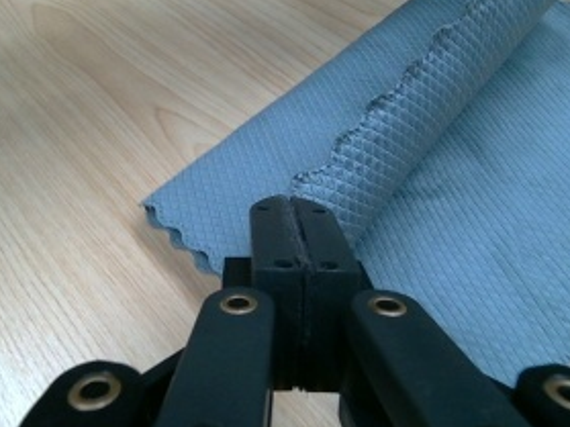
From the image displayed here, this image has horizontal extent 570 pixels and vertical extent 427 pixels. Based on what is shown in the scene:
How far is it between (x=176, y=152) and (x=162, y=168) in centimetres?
1.0

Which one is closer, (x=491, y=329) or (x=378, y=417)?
(x=378, y=417)

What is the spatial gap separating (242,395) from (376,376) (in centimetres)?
2.0

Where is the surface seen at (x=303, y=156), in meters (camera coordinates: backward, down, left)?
(-0.175, -0.022, -0.007)

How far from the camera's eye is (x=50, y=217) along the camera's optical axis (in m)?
0.162

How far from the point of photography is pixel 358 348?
0.069 m

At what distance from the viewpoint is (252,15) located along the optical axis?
0.244 m

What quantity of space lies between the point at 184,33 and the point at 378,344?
0.704ft

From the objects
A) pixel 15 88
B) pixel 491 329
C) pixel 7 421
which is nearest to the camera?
pixel 7 421

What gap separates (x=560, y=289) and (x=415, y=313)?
0.105 meters

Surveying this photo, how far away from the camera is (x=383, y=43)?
21.5 centimetres

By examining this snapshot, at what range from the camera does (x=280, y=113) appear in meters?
0.190

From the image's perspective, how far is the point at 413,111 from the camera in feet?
0.480

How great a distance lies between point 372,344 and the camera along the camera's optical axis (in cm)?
6.5

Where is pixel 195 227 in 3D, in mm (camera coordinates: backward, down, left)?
(-153, 5, 32)

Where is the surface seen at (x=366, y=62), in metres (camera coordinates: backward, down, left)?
(-0.208, -0.070, -0.037)

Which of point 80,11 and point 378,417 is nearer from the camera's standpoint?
point 378,417

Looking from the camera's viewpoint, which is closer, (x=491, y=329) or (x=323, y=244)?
(x=323, y=244)

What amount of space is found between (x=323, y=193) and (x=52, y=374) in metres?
0.097

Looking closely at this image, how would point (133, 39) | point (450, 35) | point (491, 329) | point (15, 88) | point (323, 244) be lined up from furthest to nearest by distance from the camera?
point (133, 39), point (15, 88), point (450, 35), point (491, 329), point (323, 244)

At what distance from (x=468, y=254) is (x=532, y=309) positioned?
0.025 meters

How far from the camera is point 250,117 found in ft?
0.642

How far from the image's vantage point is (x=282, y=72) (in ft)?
0.704
